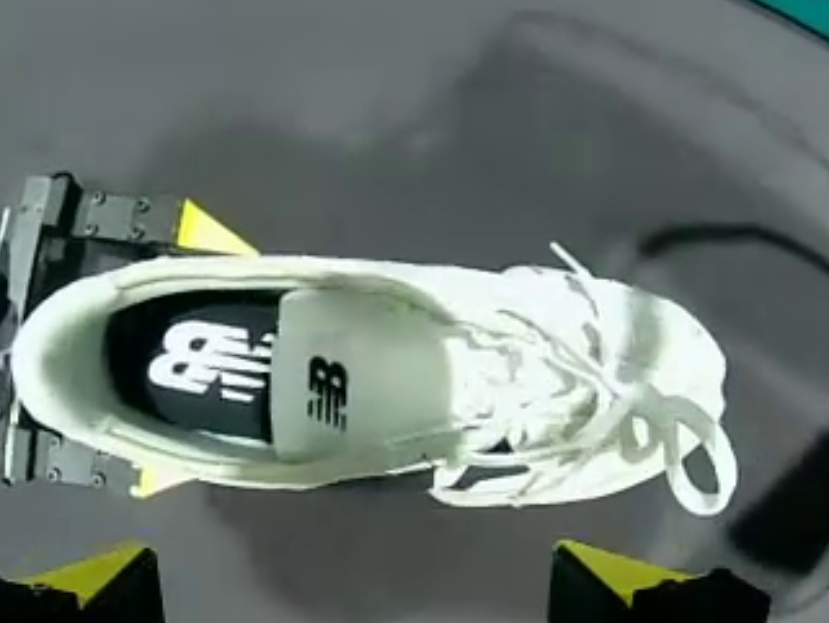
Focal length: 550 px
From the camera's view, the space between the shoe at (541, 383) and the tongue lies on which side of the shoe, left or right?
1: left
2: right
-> 1: left
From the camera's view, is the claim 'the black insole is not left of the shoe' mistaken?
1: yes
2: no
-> 1: yes
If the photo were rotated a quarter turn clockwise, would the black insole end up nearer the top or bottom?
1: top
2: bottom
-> 1: top
